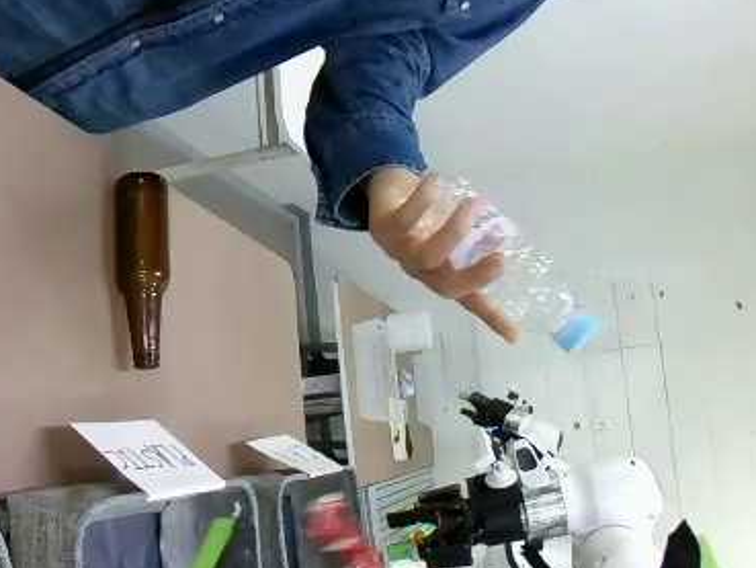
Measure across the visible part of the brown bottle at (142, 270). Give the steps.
Actual size ≈ 5.1 cm
Endpoints: (117, 270), (169, 270)
Size in pixels = 169 − 117 = 52 px
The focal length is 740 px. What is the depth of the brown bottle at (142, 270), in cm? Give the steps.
Depth = focal length × actual size ÷ size in pixels = 740 × 5.1 ÷ 52 = 72.6 cm
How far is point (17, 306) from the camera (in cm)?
54.6
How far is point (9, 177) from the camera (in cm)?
54.6
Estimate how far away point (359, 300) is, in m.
2.159
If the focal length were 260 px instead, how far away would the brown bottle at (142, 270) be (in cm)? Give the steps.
Depth = focal length × actual size ÷ size in pixels = 260 × 5.1 ÷ 52 = 25.5 cm
